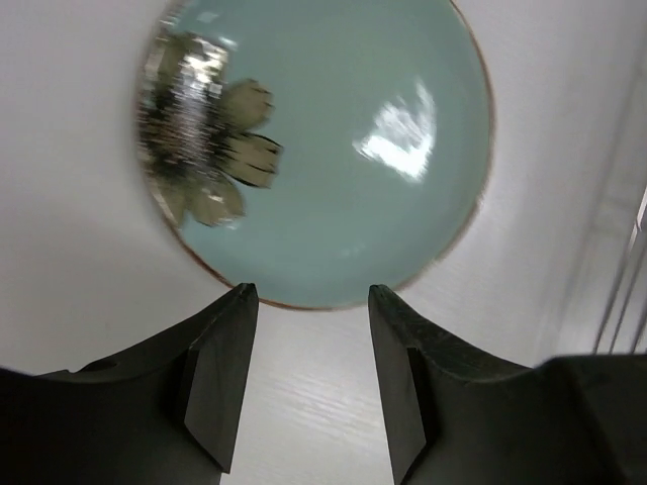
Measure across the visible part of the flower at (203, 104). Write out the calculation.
Actual span ≈ 10.1 cm
Edges: (190, 35), (225, 220)
Apparent span = sqrt((225 - 190)^2 + (220 - 35)^2) = 188 px
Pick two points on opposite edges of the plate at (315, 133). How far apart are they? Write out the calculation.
Actual span ≈ 19.7 cm
Edges: (139, 154), (489, 154)
Apparent span = 489 - 139 = 350 px
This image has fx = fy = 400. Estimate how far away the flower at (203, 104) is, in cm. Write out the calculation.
Distance from the camera = focal length * actual span / apparent span = 400 * 10.1 / 188 = 21.5 cm
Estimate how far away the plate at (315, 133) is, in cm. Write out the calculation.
Distance from the camera = focal length * actual span / apparent span = 400 * 19.7 / 350 = 22.5 cm
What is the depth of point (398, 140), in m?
0.23
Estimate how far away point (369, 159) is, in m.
0.23
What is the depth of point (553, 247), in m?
0.26
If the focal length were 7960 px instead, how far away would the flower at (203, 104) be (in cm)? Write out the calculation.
Distance from the camera = focal length * actual span / apparent span = 7960 * 10.1 / 188 = 427.6 cm
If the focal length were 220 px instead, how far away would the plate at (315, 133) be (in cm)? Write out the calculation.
Distance from the camera = focal length * actual span / apparent span = 220 * 19.7 / 350 = 12.4 cm
